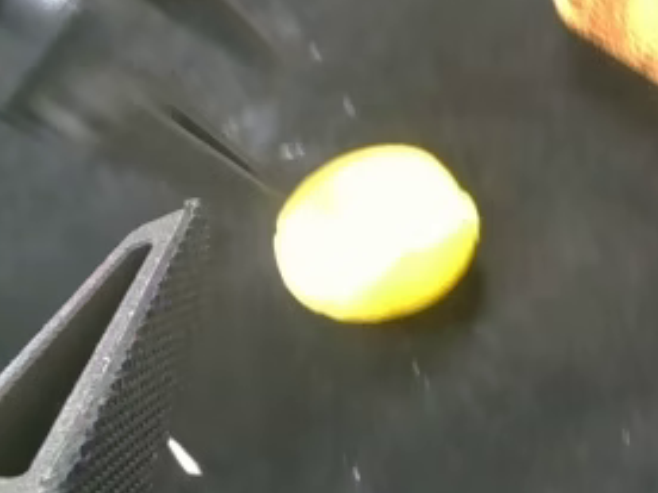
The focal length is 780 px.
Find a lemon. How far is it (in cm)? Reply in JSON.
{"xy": [377, 229], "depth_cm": 30.3}
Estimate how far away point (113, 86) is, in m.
0.236
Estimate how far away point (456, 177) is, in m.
0.360
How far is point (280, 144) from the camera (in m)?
0.380
